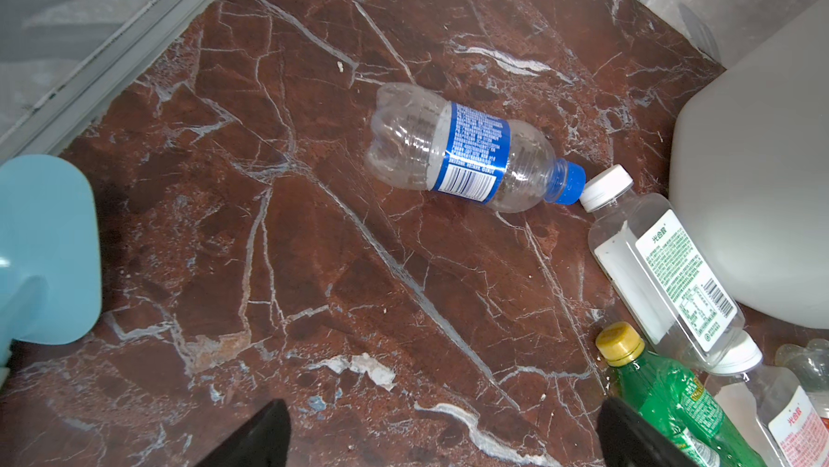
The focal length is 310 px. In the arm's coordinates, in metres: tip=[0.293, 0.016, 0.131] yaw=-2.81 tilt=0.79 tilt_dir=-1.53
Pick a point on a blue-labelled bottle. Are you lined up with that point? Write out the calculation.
Blue-labelled bottle: at (475, 155)
Spot straight below the gripper: (389, 376)
Offset right in the image ~ 0.040 m
Offset up in the image ~ 0.126 m
Image right, in the arm's axes = (cos(yaw), sin(yaw)) = (cos(-2.81), sin(-2.81)) = (-0.946, -0.326)
Image up, in the arm's axes = (-sin(yaw), cos(yaw)) = (0.326, -0.946)
Move = offset right * image right + offset up * image up = 0.040 * (-0.946, -0.326) + 0.126 * (0.326, -0.946) = (0.003, -0.132) m
Target = tip + move = (0.293, 0.016) + (0.003, -0.132) = (0.296, -0.116) m
Length of the move = sqrt(0.003**2 + (-0.132)**2) = 0.132 m
Lined up (within 0.02 m)? 0.132 >= 0.02, so no
